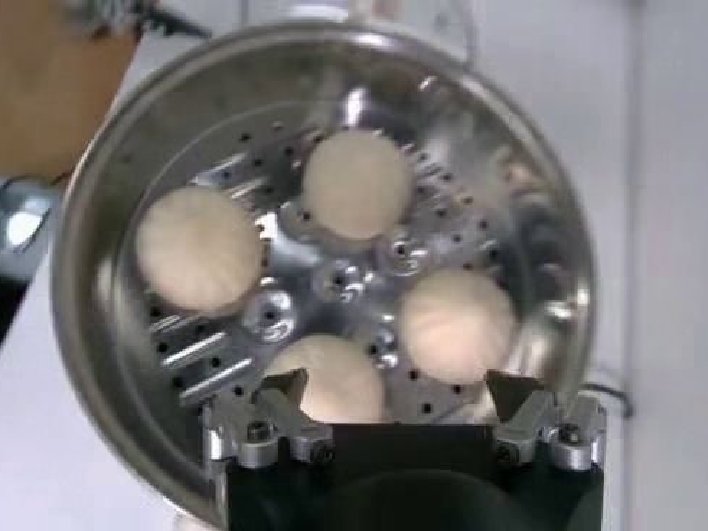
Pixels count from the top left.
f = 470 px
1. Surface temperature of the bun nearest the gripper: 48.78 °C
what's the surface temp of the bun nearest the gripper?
48.78 °C
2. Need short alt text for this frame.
Gripper above buns in a metal steamer
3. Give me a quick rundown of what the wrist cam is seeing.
The camera looks down into a round, shiny metal pan with a perforated base, holding four pale round buns. Two gripper fingers show at the bottom edge of the frame. The pan sits on a white surface, with a brown area in the upper left corner.
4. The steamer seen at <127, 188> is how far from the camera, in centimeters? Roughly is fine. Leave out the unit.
30
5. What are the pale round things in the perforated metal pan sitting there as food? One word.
Buns
